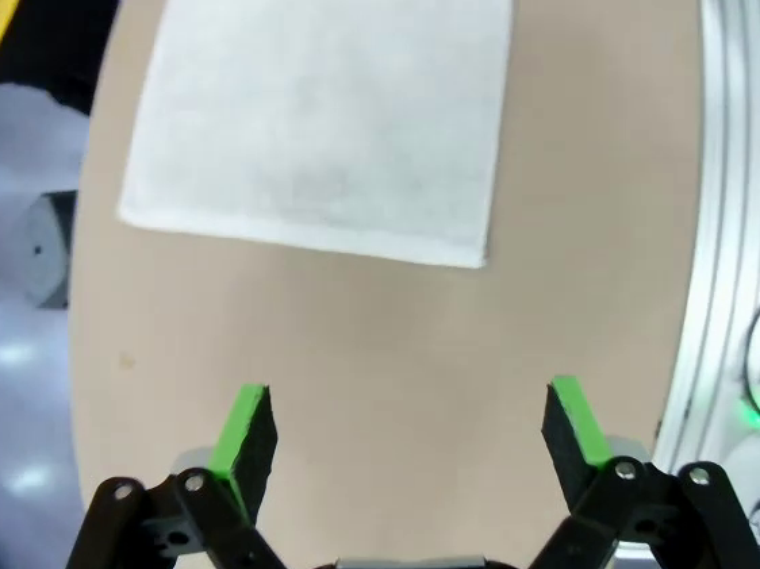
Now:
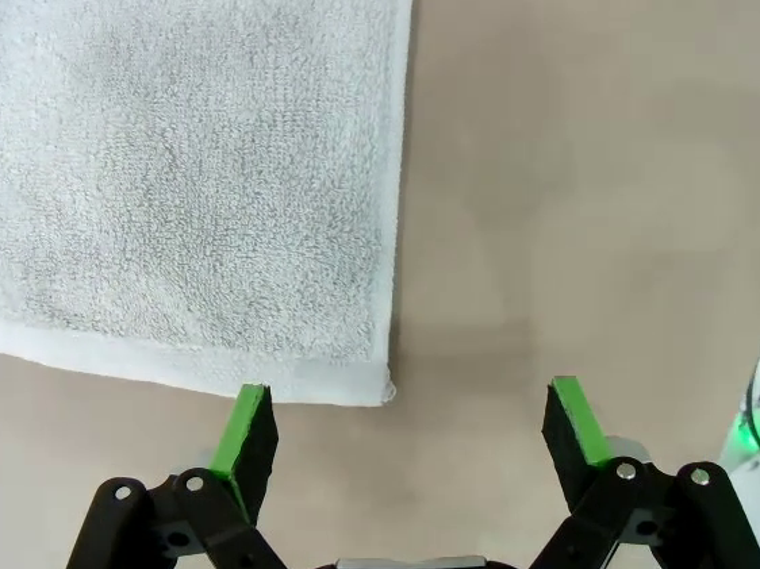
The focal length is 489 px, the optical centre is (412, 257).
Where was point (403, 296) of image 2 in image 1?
[493, 216]
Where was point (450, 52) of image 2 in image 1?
[514, 118]
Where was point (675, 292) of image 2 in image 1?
[622, 224]
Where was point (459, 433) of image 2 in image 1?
[516, 289]
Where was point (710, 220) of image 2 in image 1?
[638, 189]
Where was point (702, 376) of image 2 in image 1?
[648, 275]
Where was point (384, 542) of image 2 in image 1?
[473, 364]
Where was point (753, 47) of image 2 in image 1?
[658, 107]
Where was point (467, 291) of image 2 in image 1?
[520, 215]
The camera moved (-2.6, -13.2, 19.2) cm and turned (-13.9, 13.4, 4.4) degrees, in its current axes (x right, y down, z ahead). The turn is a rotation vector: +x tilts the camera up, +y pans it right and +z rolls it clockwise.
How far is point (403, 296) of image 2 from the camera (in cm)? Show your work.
In image 1: (493, 216)
Lens distortion: small
Without the rotation = (493, 216) rotated by (13.9, -13.4, -4.4) degrees = (370, 90)
Shift in y = 90 - 296 = -206 px
Pixels from centre = 90 - 257 = -167 px
Depth = (focal length · move down - pixels from centre · move ahead) / shift = (489 · (-13.2) - (-167) · 19.2) / (-206) = (-6454.8 - (-3206.4)) / (-206) = -3248.4 / (-206) = 15.8 cm
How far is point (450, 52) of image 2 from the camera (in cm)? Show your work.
In image 1: (514, 118)
Lens distortion: too large to triangulate
Estimated depth ≈ 13.6 cm
